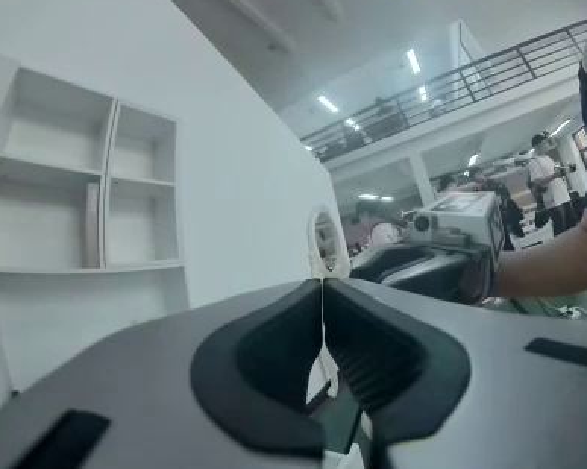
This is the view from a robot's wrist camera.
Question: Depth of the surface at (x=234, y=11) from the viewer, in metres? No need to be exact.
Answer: It's roughly 3.16 m from the lens.

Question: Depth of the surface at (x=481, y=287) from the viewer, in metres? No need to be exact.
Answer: It's roughly 0.19 m from the lens.

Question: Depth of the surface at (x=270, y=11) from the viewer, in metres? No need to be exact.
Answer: It's roughly 3.15 m from the lens.

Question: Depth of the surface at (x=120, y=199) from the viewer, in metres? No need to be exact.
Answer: It's roughly 0.88 m from the lens.

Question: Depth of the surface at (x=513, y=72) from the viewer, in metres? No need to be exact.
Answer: It's roughly 2.41 m from the lens.

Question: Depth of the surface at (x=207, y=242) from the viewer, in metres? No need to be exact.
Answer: It's roughly 1.24 m from the lens.

